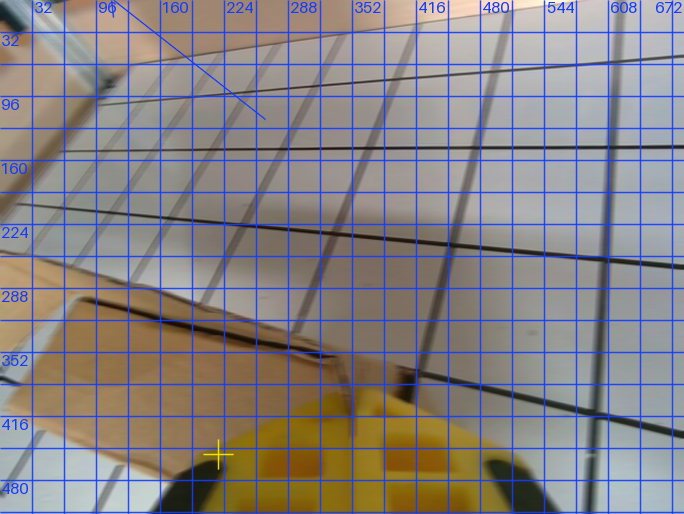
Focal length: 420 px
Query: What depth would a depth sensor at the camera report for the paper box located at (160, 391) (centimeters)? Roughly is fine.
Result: About 15 cm
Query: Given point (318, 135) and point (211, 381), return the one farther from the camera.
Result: Point (318, 135)
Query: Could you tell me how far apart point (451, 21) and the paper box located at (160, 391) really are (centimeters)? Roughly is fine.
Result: About 48 cm
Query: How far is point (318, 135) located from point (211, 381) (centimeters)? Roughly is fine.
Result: About 34 cm
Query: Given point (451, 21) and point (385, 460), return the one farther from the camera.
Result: Point (451, 21)
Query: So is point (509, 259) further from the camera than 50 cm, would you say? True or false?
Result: False
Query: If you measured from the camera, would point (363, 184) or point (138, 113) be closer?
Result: Point (363, 184)
